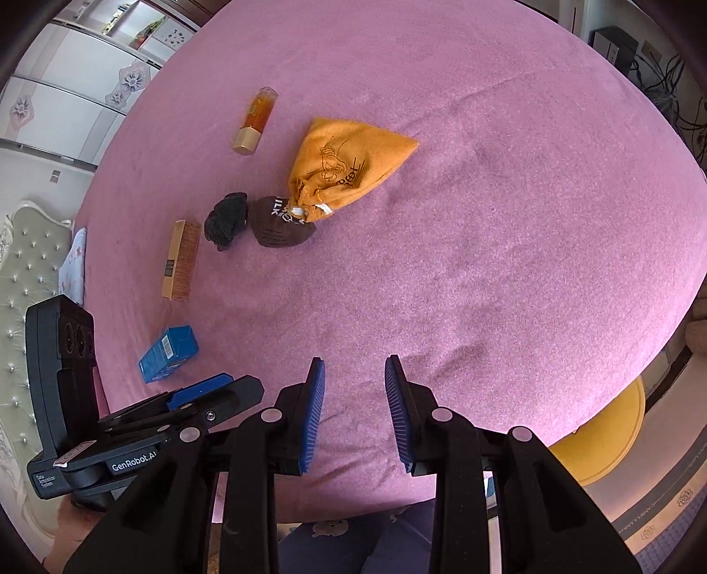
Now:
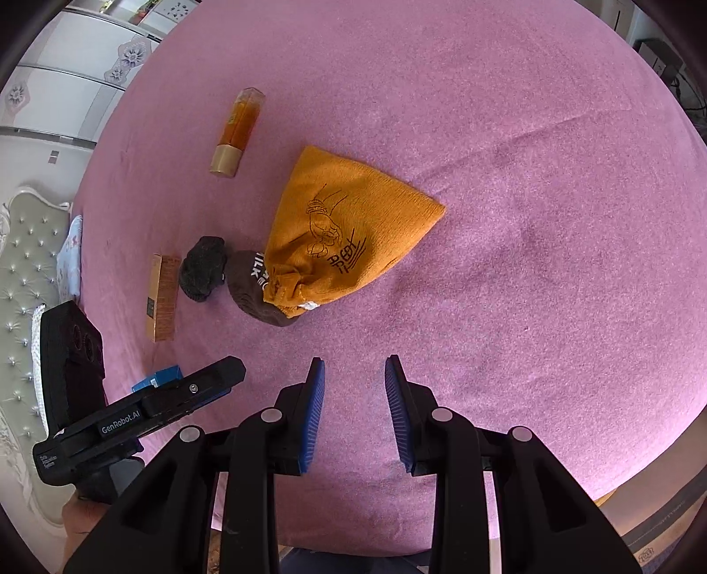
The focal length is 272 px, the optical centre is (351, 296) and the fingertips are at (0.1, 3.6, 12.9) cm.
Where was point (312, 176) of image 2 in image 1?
[323, 131]
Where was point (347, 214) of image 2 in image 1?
[350, 149]
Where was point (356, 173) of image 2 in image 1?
[355, 126]
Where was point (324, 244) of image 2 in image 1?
[333, 172]
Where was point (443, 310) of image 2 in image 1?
[426, 208]
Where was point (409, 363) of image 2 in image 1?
[407, 254]
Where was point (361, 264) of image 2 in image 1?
[363, 174]
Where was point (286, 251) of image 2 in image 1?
[305, 177]
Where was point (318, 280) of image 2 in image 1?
[331, 187]
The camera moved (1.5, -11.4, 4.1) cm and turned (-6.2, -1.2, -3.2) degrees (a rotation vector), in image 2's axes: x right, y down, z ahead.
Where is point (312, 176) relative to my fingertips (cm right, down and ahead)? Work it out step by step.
In image 1: (323, 131)
Lens distortion: too large to triangulate
Depth ≈ 19.3 cm
Right of the camera ≈ -3.1 cm
Down from the camera ≈ -9.2 cm
From the fingertips = (right, down, depth) - fingertips = (-3.1, -9.2, 19.3) - (0.1, 3.6, 12.9) = (-3.2, -12.8, 6.4) cm
Between the fingers? no
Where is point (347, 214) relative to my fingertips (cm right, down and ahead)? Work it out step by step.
In image 1: (350, 149)
Lens distortion: too large to triangulate
Depth ≈ 18.4 cm
Right of the camera ≈ -0.3 cm
Down from the camera ≈ -5.7 cm
From the fingertips = (right, down, depth) - fingertips = (-0.3, -5.7, 18.4) - (0.1, 3.6, 12.9) = (-0.4, -9.3, 5.5) cm
Between the fingers? no
